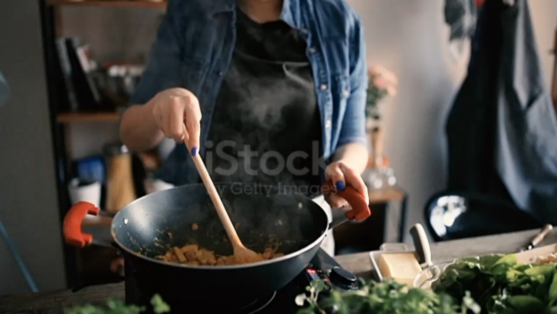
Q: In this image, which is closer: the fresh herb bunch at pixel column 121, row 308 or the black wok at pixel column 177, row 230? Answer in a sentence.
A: The fresh herb bunch at pixel column 121, row 308 and the black wok at pixel column 177, row 230 differ in depth, and the closer of them is the fresh herb bunch.
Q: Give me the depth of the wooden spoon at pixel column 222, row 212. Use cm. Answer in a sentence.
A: The estimated depth of the wooden spoon at pixel column 222, row 212 from the camera is 129.0 cm.
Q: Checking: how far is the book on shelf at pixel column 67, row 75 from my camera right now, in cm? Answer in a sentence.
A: Seen from the camera, the book on shelf at pixel column 67, row 75 lies at a depth of 217.4 cm.
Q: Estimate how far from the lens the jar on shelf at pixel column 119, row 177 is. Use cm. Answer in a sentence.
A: The jar on shelf at pixel column 119, row 177 is at a depth of 227.4 cm.
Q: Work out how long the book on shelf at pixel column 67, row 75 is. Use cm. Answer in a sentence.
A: Tip to tip, the book on shelf at pixel column 67, row 75 measures about 21.3 cm.
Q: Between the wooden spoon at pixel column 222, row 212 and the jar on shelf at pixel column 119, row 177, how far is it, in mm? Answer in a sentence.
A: As the crow flies, the jar on shelf at pixel column 119, row 177 to the wooden spoon at pixel column 222, row 212 is 1057 mm.
